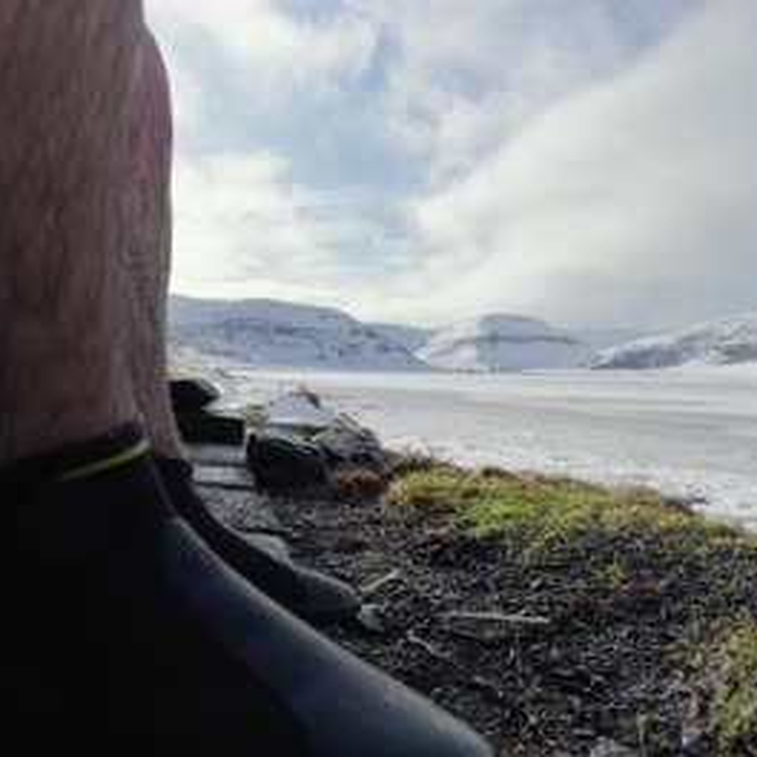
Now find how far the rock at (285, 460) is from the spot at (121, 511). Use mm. Roughly 2275 mm in a straight line.
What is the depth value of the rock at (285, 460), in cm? Approximately 314.1 cm.
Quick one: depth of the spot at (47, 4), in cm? Looks like 81.6 cm.
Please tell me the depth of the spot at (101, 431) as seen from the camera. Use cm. The spot at (101, 431) sits about 84.8 cm away.
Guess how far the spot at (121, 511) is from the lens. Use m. 0.872 m or so.
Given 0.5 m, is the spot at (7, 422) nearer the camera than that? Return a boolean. False
